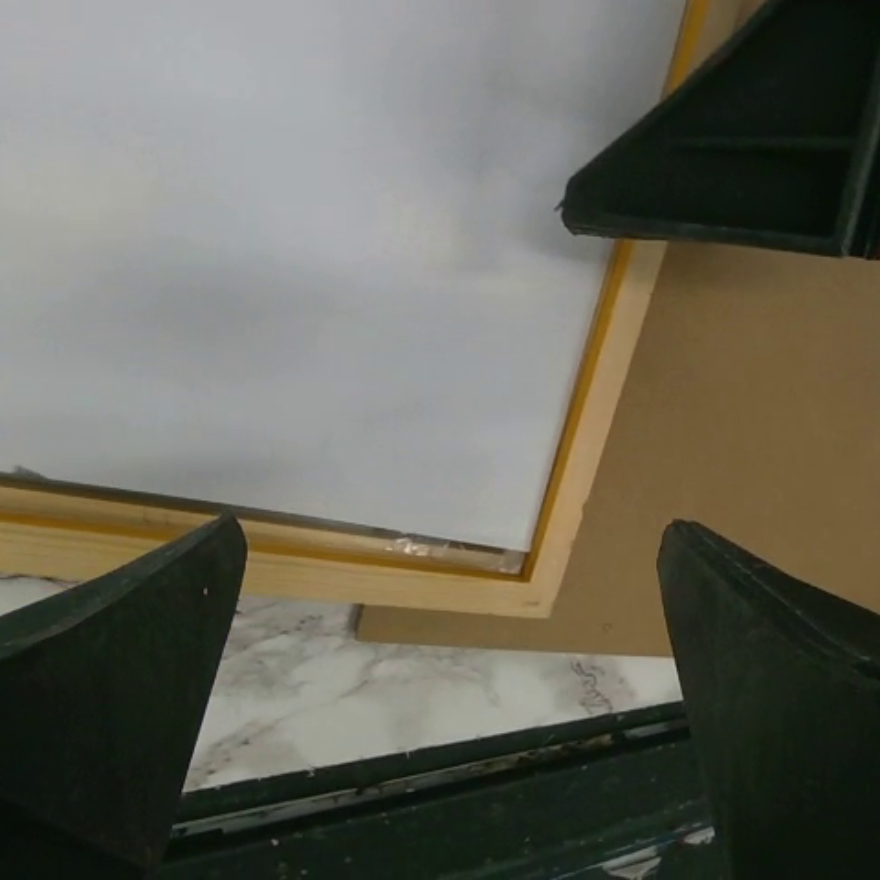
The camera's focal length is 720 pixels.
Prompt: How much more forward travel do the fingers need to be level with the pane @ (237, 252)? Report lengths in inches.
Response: 4.3 in

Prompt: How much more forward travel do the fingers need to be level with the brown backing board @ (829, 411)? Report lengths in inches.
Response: 6.5 in

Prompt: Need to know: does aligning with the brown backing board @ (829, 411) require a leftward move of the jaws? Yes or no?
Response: no

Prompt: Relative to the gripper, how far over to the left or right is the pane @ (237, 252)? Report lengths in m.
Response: left by 0.071 m

